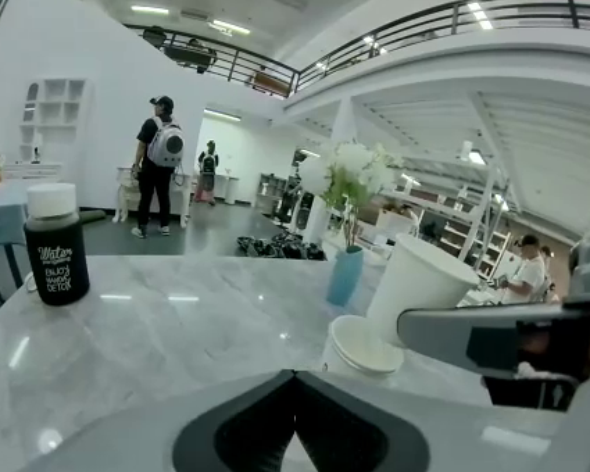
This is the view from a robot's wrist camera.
What is the distance between the camera and point x=263, y=201?
(A) 9.5 m
(B) 5.3 m
Answer: B
Estimate how far from the lens point x=433, y=106 is.
(A) 1.3 m
(B) 4.8 m
(C) 2.5 m
(D) 0.6 m
Answer: C
Point x=257, y=254 and point x=433, y=106: distance?
(A) 3.1 m
(B) 4.7 m
(C) 2.0 m
Answer: A
